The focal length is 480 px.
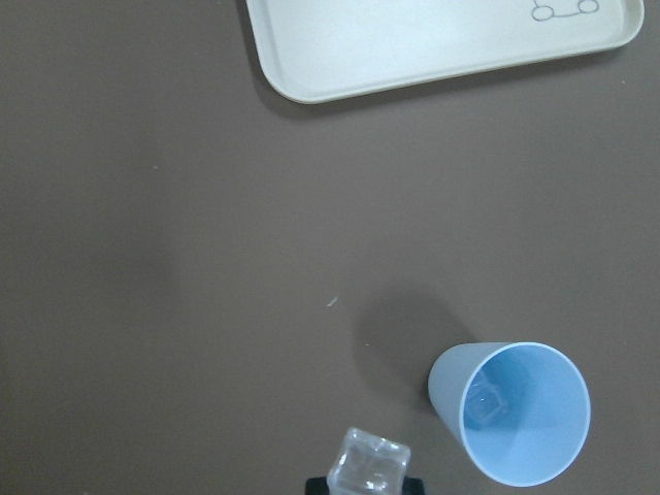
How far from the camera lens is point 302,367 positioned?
0.328 meters

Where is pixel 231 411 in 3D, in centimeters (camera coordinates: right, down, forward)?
(-6.6, 10.8, 31.9)

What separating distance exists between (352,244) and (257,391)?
0.391 feet

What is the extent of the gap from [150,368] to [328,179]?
175mm

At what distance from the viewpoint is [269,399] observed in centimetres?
32.3

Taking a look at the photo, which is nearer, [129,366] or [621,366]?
[129,366]

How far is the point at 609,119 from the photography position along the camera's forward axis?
37.6 cm

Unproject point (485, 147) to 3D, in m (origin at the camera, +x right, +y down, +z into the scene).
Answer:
(0.116, -0.077, 0.360)

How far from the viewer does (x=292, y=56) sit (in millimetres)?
344

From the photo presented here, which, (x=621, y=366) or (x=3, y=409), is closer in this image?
(x=3, y=409)

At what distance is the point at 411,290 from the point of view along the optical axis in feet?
1.126

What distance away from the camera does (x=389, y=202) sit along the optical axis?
1.136 ft

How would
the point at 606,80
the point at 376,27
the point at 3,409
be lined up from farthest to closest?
the point at 606,80 > the point at 376,27 > the point at 3,409

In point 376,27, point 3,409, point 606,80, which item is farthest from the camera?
point 606,80

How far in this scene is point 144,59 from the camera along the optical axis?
332 mm

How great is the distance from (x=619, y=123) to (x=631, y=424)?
0.760ft

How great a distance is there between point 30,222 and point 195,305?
0.392 ft

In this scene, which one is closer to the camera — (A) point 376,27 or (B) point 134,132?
(B) point 134,132

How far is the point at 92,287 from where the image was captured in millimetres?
314

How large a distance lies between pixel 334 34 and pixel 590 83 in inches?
8.06

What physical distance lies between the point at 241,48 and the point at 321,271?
0.168 metres

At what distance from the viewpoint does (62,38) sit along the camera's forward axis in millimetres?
325

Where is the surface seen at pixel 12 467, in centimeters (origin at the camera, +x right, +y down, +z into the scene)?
(-19.9, 13.6, 29.9)
